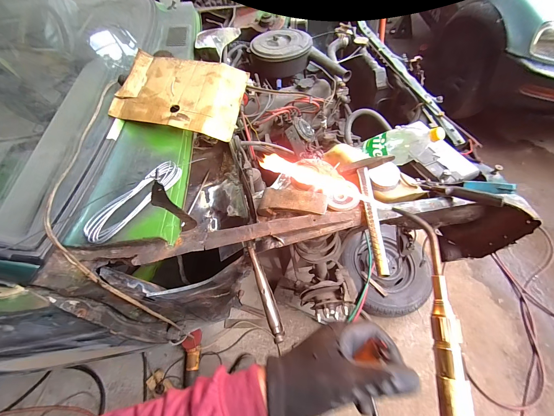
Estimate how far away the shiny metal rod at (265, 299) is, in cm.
47.2
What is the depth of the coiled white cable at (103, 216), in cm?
49.2
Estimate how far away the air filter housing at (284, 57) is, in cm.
101.4
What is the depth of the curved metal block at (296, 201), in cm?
55.1
